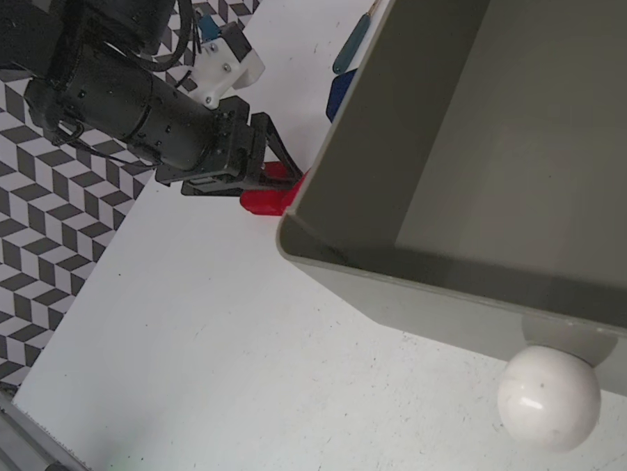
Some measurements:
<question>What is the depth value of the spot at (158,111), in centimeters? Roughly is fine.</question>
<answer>42</answer>
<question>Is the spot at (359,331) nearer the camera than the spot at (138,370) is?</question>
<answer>Yep.</answer>
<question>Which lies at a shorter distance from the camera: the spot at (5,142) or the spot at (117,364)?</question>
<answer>spot at (117,364)</answer>
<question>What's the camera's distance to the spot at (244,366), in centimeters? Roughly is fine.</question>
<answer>43</answer>
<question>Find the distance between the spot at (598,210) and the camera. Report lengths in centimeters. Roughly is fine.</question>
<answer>15</answer>
